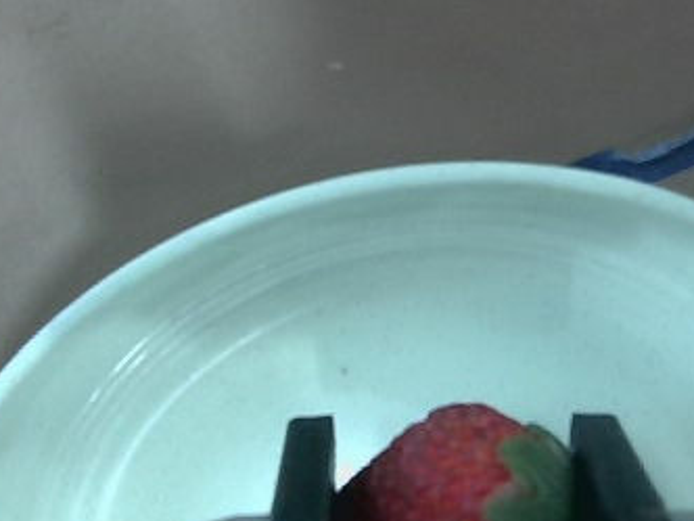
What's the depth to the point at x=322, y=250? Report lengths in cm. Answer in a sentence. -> The point at x=322, y=250 appears at a camera distance of 16.5 cm.
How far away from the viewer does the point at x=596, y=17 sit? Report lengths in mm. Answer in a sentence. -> The point at x=596, y=17 appears at a camera distance of 167 mm.
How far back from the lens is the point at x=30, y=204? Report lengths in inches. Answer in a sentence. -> In this image, the depth of the point at x=30, y=204 is roughly 6.8 in.
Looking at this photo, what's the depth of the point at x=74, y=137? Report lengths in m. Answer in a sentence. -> The depth of the point at x=74, y=137 is 0.168 m.
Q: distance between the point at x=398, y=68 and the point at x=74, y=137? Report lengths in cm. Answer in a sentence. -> The actual distance between the point at x=398, y=68 and the point at x=74, y=137 is close to 5.7 cm.
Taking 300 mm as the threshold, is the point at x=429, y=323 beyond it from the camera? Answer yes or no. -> no
